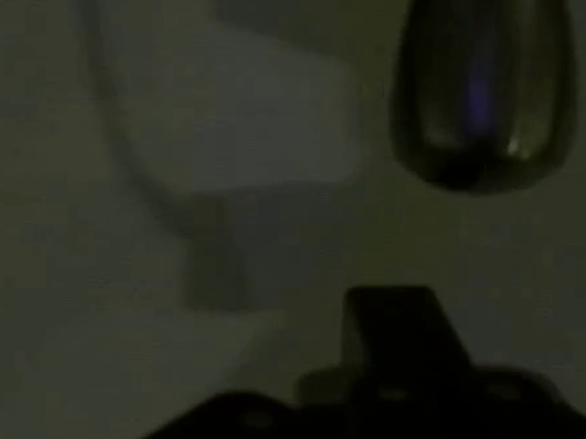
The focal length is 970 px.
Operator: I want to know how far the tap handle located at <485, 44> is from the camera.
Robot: 5.9 inches
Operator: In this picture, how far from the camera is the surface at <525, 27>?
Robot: 6.0 inches
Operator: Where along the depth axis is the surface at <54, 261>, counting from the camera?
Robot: 10.4 inches
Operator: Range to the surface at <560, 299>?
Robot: 10.4 inches
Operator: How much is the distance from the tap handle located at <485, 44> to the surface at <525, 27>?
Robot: 0.3 inches
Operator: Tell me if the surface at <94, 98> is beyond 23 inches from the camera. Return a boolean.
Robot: false
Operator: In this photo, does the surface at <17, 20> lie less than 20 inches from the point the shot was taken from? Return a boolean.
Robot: true
